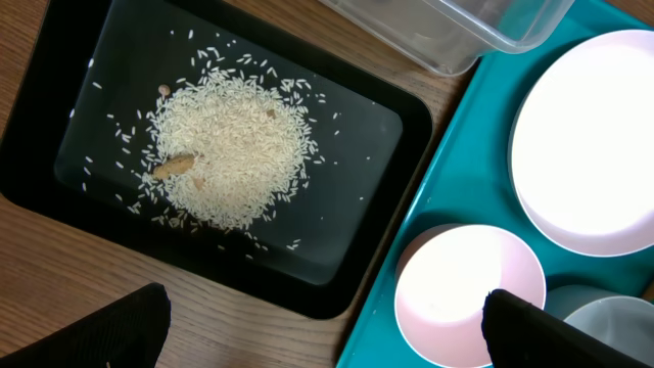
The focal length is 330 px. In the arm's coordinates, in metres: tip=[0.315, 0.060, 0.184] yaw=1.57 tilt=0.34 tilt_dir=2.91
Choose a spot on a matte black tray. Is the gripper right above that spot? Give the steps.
Matte black tray: pixel (337, 216)
Where the gripper would land: (308, 196)
Error right in the image ~ 0.025 m
Error up in the image ~ -0.018 m
Image right, in the arm's axes = (cos(yaw), sin(yaw)) = (cos(1.57), sin(1.57)) = (0.001, 1.000)
Image up, in the arm's axes = (-sin(yaw), cos(yaw)) = (-1.000, 0.001)
Move = error right * image right + error up * image up = 0.025 * (0.001, 1.000) + (-0.018) * (-1.000, 0.001) = (0.018, 0.025) m
Target = tip + move = (0.315, 0.060) + (0.018, 0.025) = (0.333, 0.085) m
Length of the move = sqrt(0.018**2 + 0.025**2) = 0.031 m
Lined up (within 0.02 m)? 0.031 >= 0.02, so no
